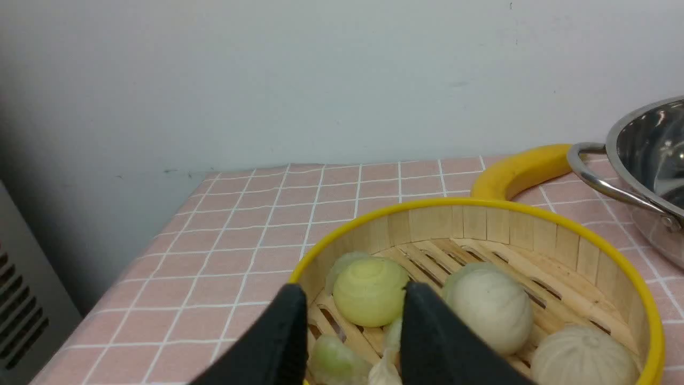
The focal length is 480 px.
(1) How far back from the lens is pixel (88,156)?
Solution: 66.1 cm
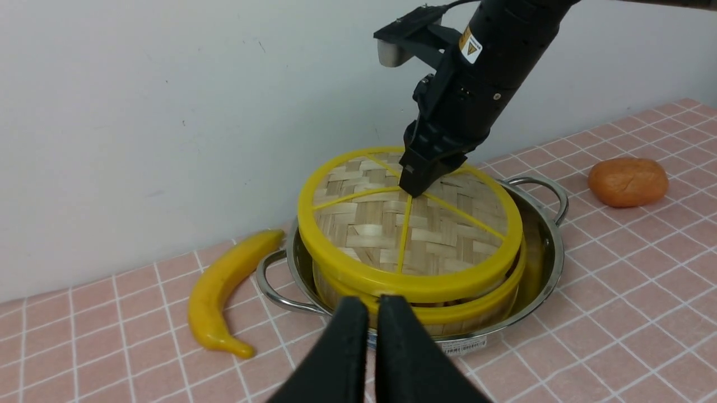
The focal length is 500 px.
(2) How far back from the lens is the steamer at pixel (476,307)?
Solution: 41.9 cm
